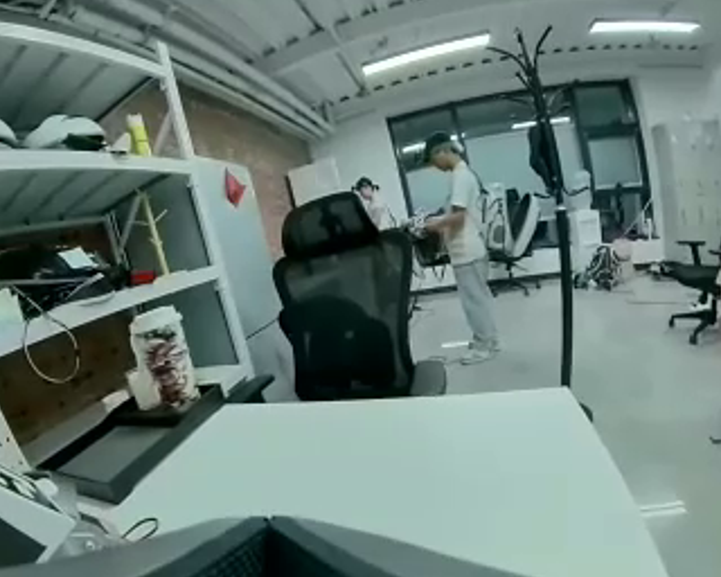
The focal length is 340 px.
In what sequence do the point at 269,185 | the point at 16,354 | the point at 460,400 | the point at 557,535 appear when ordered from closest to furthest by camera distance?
the point at 557,535, the point at 460,400, the point at 16,354, the point at 269,185

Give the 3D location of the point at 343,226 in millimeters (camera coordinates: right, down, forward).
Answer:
(-53, -208, 1158)

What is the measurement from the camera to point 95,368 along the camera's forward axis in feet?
3.986

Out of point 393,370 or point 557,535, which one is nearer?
point 557,535

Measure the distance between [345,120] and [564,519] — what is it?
5.084 m

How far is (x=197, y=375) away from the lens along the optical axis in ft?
4.141

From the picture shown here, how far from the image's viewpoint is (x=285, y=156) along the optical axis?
3.920 metres

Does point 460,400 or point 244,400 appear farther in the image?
point 244,400

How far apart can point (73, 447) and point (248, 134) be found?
10.988 feet

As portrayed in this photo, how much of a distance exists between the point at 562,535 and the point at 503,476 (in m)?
0.090

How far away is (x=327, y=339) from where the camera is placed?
120.9cm

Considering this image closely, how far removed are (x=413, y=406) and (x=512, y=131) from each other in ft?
15.978

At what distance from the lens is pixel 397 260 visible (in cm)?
113.7

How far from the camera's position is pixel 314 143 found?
187.37 inches

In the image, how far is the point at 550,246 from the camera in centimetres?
445.5

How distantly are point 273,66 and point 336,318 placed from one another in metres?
2.783

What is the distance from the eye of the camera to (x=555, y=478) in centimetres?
29.4

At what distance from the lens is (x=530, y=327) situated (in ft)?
9.440

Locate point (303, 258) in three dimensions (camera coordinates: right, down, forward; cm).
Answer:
(-20.3, -11.3, 122.5)

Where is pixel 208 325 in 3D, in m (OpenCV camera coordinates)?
(-0.658, 0.150, 1.377)

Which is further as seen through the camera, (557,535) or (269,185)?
(269,185)

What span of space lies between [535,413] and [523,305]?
11.334ft

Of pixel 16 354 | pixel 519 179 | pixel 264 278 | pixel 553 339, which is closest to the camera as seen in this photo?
pixel 16 354
